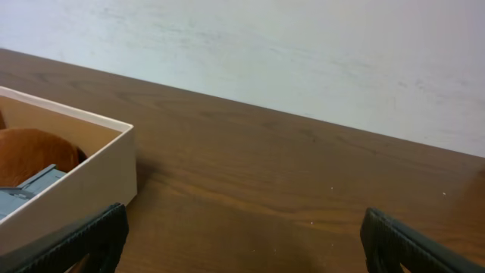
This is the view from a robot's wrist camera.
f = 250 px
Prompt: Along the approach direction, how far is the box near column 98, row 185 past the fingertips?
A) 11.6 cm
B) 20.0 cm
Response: A

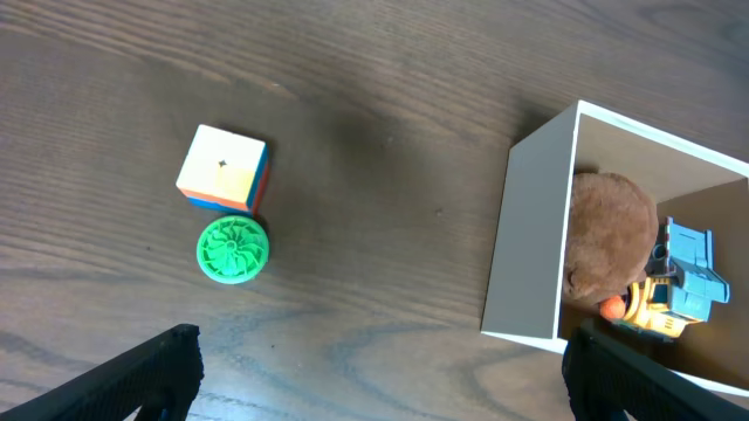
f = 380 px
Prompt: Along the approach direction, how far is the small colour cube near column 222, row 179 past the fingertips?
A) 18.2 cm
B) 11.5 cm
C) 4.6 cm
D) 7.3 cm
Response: A

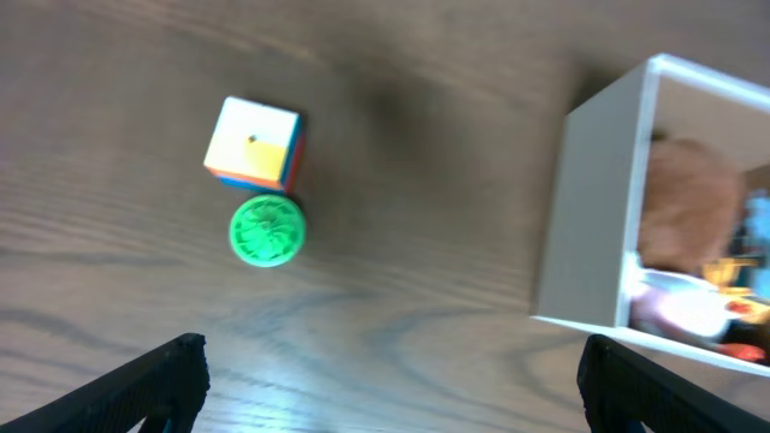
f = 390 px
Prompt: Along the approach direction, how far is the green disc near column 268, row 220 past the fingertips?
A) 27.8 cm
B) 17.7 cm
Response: B

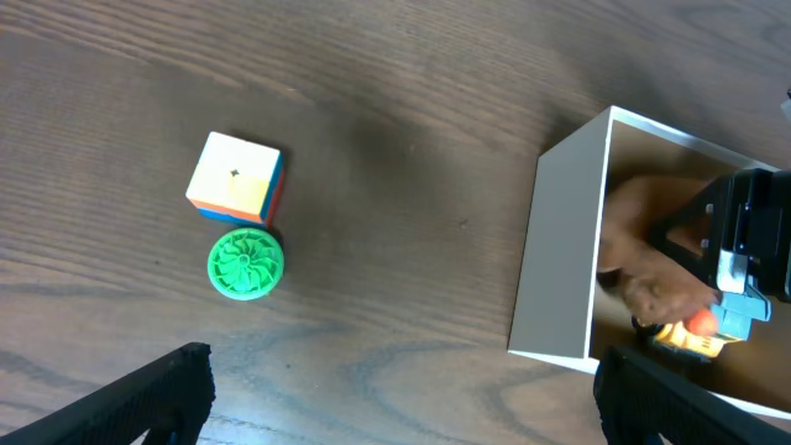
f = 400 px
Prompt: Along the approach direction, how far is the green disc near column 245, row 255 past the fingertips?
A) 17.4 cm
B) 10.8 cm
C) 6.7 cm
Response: A

